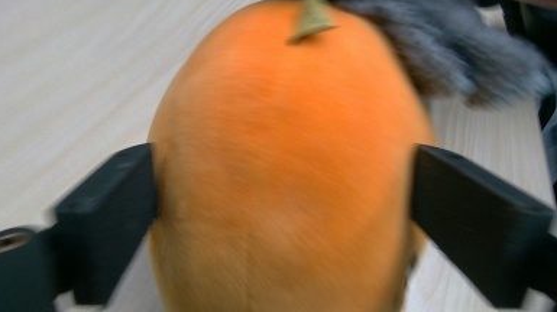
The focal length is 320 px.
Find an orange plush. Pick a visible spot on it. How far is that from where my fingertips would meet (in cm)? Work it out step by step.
Where the fingertips would meet: pixel (281, 159), depth ≈ 11.4 cm
Orange plush: pixel (291, 123), depth ≈ 7.8 cm
Forward = object depth - fingertip depth = 7.8 - 11.4 = -3.6 cm
Right of the fingertips ≈ 0.0 cm
Down from the fingertips ≈ -1.1 cm
Distance = sqrt(forward^2 + right^2 + down^2) = sqrt((-3.6)^2 + 0.0^2 + (-1.1)^2) = 3.8 cm
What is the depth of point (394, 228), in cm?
8.3
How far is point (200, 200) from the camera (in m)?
0.081
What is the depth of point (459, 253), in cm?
7.5
